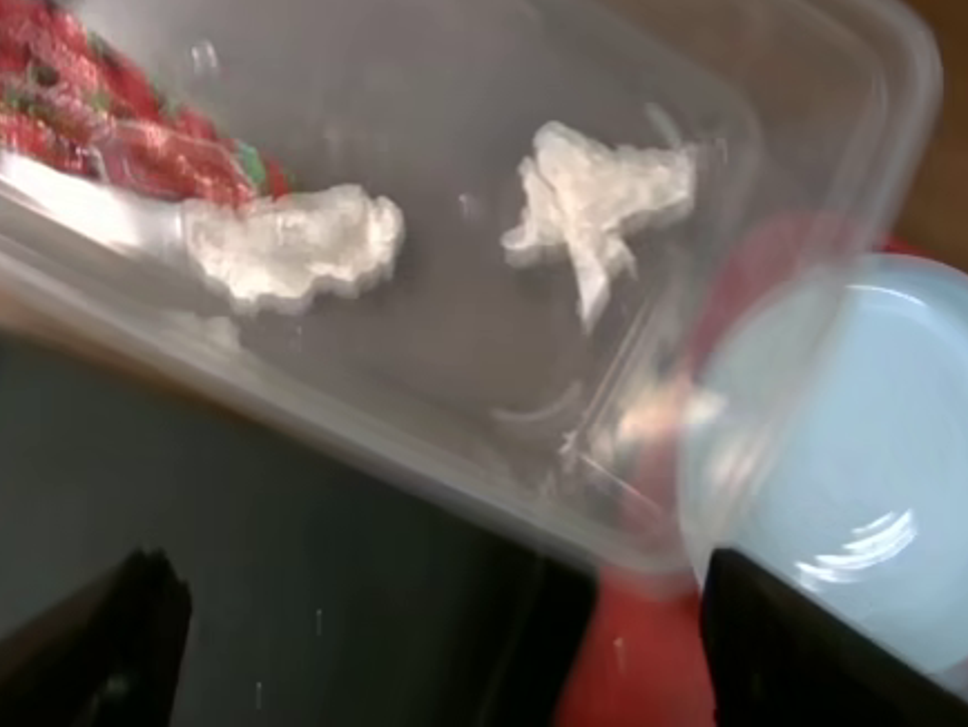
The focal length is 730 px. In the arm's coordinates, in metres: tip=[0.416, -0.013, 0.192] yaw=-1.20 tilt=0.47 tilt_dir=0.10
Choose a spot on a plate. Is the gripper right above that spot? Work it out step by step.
Plate: at (906, 514)
Where the gripper would land: (374, 409)
Error right in the picture ~ 0.241 m
Error up in the picture ~ -0.049 m
Picture right, in the arm's axes = (cos(yaw), sin(yaw)) = (cos(-1.20), sin(-1.20)) = (0.362, -0.932)
Picture up, in the arm's axes = (-sin(yaw), cos(yaw)) = (0.932, 0.362)
Move = error right * picture right + error up * picture up = 0.241 * (0.362, -0.932) + (-0.049) * (0.932, 0.362) = (0.042, -0.242) m
Goal = tip + move = (0.416, -0.013) + (0.042, -0.242) = (0.458, -0.255) m
Length of the move = sqrt(0.042**2 + (-0.242)**2) = 0.246 m
Lined up (within 0.02 m)? 0.246 >= 0.02, so no
